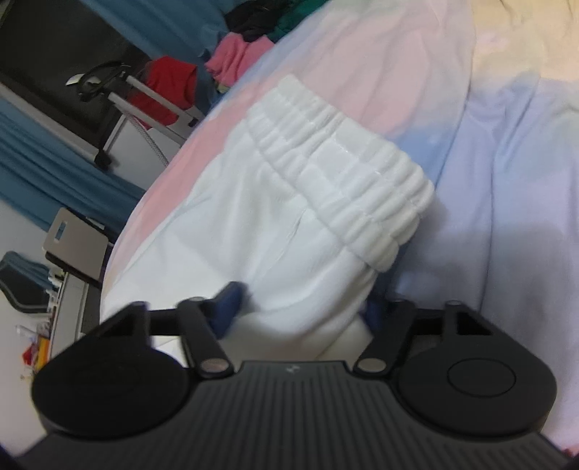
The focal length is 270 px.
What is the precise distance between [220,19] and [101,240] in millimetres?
1466

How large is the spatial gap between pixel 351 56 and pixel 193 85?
1113 millimetres

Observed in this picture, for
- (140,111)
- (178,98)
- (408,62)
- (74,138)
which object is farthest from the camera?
(74,138)

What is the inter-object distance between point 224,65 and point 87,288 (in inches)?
59.41

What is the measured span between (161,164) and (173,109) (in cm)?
67.9

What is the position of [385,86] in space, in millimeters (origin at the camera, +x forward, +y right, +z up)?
(220, 83, 132)

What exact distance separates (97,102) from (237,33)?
107.5 cm

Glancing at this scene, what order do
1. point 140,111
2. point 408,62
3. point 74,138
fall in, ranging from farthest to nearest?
point 74,138 → point 140,111 → point 408,62

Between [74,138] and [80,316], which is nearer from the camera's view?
[80,316]

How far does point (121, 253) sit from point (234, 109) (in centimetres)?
43.3

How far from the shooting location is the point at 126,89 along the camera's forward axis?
94.8 centimetres

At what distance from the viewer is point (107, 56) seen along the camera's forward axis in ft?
3.660

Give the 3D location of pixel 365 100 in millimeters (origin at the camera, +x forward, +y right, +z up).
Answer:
(230, 65, 120)

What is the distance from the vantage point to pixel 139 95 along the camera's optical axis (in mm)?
1033

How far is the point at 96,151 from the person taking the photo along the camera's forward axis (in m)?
1.509

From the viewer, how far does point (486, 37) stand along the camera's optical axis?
0.156 metres

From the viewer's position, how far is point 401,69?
21.2 cm

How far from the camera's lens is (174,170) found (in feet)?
1.664

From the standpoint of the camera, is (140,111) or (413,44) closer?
(413,44)

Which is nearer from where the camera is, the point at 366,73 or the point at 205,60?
the point at 366,73

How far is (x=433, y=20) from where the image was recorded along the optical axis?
0.663 ft

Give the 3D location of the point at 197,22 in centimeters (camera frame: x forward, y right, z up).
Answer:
(110.0, -55.0, 113.8)

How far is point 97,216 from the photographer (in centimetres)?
164.0
